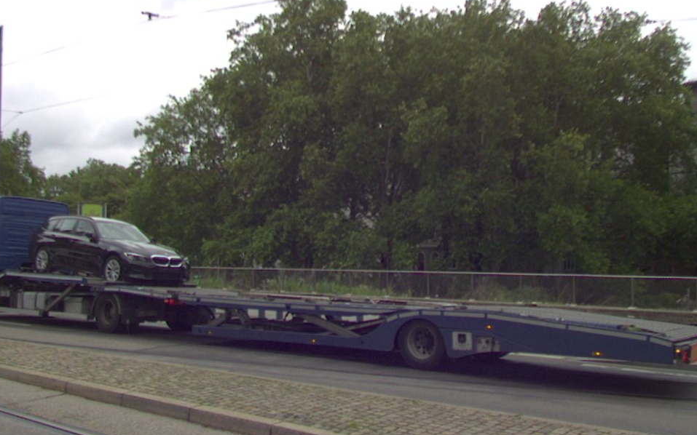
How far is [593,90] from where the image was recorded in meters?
51.8

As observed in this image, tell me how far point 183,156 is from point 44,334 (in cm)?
4698

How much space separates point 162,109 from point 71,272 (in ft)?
173

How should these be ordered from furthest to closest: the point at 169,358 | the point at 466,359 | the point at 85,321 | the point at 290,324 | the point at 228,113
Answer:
the point at 228,113, the point at 85,321, the point at 290,324, the point at 169,358, the point at 466,359

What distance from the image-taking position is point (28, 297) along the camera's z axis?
54.3 ft

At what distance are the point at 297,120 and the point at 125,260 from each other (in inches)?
1519

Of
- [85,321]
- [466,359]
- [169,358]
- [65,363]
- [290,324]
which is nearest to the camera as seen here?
[65,363]

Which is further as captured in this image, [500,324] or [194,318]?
[194,318]

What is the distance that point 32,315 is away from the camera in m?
16.1

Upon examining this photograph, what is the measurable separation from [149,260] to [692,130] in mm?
51800

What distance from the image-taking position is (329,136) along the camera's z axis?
59176 mm

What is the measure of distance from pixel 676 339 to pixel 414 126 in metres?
36.7

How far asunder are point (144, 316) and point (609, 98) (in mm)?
44737

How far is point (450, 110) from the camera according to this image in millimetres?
53725

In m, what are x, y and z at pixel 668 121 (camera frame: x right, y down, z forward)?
(21.26, -6.18, 49.86)

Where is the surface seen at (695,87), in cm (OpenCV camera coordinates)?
(3043, -1105, 6585)

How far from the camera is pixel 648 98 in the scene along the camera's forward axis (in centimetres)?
5489

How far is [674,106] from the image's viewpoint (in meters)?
52.0

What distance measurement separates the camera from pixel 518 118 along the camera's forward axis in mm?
48125

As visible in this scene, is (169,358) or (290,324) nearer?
(169,358)

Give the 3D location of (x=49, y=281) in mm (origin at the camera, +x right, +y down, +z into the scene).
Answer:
(-6625, 1388, 15729)

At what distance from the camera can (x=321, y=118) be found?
6329 cm

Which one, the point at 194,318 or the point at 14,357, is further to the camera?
the point at 194,318
